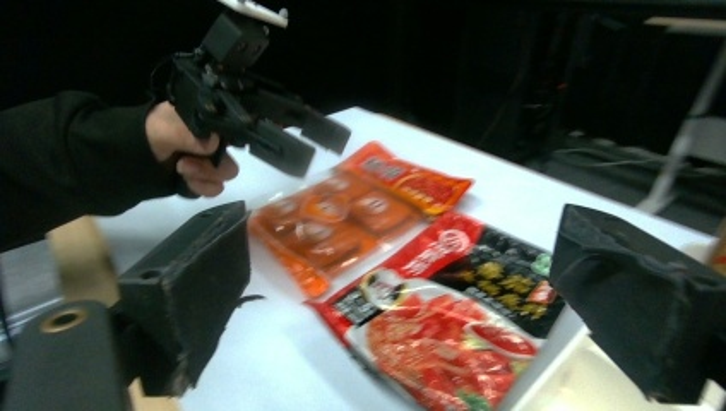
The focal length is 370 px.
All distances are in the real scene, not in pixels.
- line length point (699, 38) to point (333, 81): 63.0 inches
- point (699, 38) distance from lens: 63.4 inches
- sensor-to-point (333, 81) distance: 59.9 inches
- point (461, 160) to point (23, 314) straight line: 55.8 inches
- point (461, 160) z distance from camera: 22.4 inches
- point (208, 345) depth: 3.1 inches
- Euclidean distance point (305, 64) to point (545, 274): 50.0 inches
